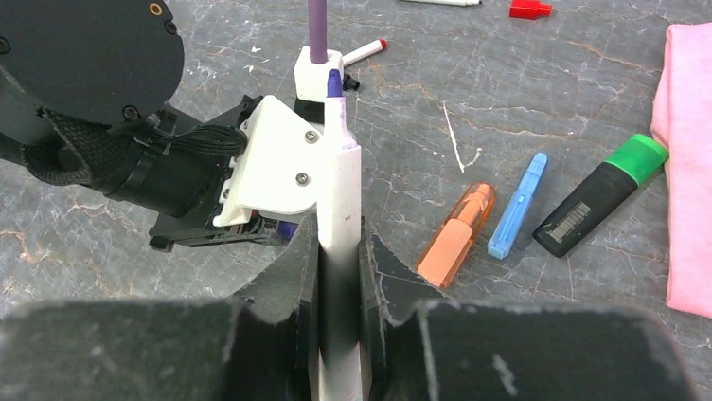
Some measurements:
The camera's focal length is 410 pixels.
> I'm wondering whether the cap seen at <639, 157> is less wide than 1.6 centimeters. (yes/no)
no
